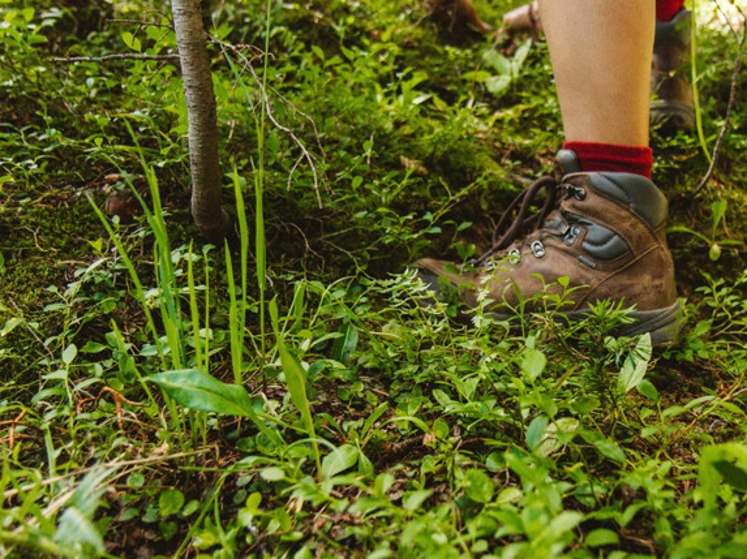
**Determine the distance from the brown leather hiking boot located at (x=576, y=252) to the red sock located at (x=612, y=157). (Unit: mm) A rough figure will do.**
102 millimeters

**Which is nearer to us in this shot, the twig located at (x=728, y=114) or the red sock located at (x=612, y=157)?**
the red sock

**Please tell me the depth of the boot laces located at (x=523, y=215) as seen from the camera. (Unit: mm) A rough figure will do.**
736 millimeters

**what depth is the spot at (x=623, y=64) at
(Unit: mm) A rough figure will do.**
621 millimeters

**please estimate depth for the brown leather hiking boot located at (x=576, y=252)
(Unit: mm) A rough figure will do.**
668 millimeters

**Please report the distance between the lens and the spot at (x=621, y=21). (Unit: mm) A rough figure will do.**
612 millimeters

